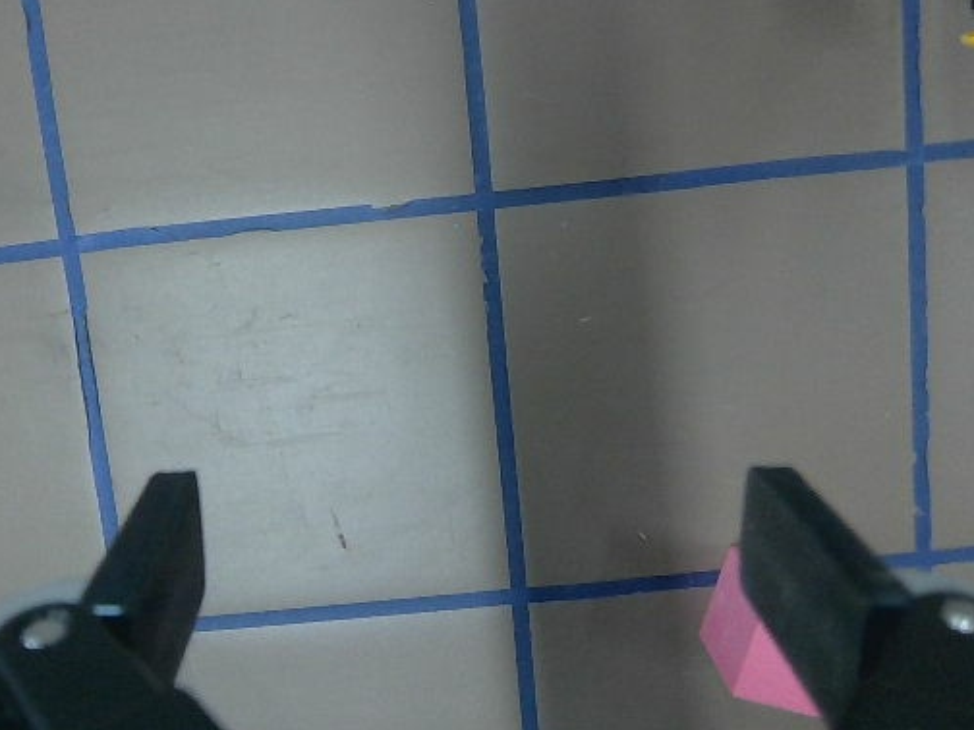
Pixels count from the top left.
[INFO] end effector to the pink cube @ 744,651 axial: 28.7 centimetres
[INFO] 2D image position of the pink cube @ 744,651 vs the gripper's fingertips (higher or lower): Lower
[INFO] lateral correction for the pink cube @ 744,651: Right
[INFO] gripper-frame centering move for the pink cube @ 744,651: Right by 16.4 centimetres; down by 23.1 centimetres
